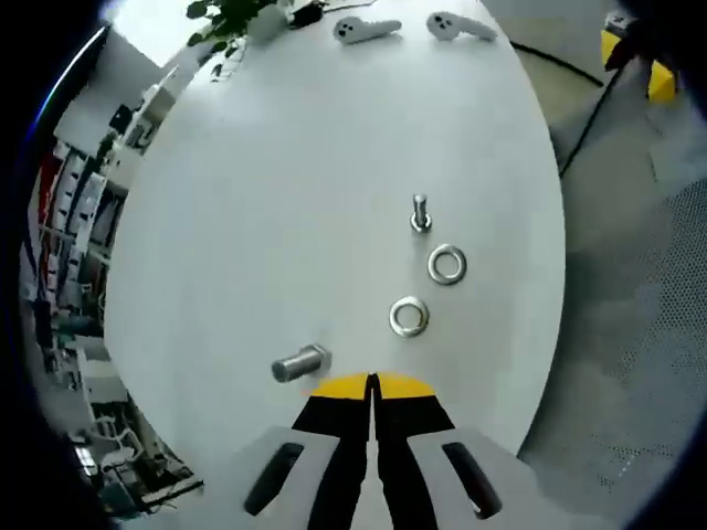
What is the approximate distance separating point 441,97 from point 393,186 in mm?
154

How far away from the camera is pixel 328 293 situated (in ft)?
0.75

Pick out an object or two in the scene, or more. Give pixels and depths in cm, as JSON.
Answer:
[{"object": "thin stud", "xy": [420, 213], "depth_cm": 18.0}, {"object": "washer", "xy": [408, 316], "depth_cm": 20.8}, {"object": "short bolt", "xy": [301, 363], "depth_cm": 18.0}]

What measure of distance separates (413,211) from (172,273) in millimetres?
395

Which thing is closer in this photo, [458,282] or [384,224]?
[458,282]

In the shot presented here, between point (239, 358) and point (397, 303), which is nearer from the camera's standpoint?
point (397, 303)

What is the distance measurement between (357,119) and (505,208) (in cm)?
20.6

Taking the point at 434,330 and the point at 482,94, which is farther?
the point at 482,94

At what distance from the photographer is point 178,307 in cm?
28.3

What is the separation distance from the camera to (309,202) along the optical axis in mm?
249

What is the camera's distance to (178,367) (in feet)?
0.88

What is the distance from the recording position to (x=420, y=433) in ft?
0.20

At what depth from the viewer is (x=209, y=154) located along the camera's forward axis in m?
0.33

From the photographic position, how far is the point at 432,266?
20.9 cm

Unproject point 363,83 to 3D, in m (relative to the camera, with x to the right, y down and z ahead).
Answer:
(-0.007, -0.275, 0.266)

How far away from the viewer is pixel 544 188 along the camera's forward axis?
7.50 inches

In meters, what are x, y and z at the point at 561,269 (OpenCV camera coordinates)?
(0.194, 0.001, 0.176)

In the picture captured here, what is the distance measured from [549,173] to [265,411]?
432 mm
